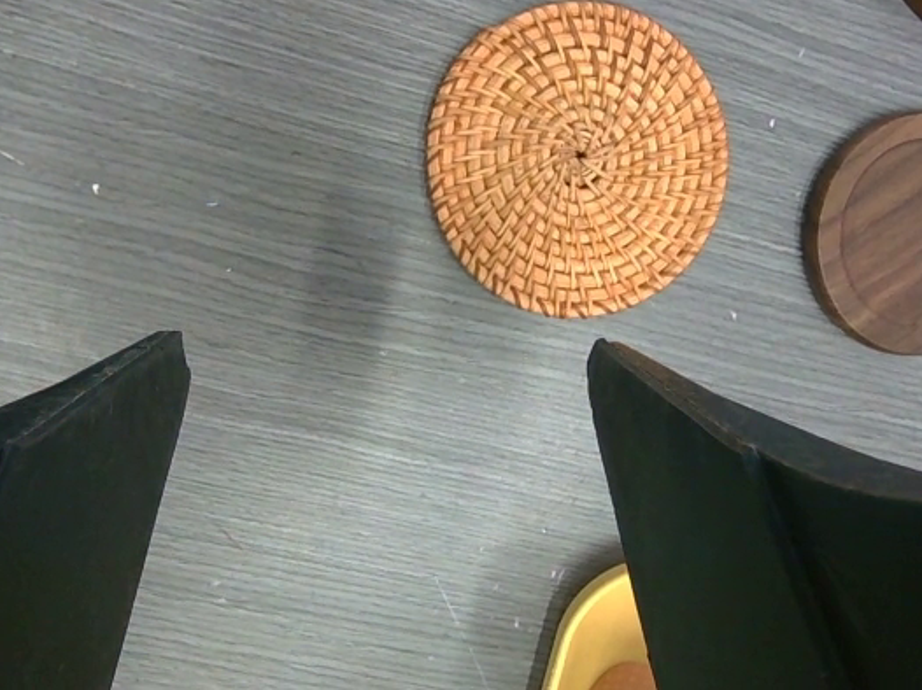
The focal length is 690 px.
The Euclidean distance from the gripper fingertips to the dark walnut coaster at (880, 221) is 206 mm.
The gripper's remaining advance to be level with the woven coaster at (577, 133) is 101 mm.
The yellow tray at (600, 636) is located 164 mm from the end effector's fingertips.
In this image, the woven coaster at (577, 133) sits on the gripper's right.
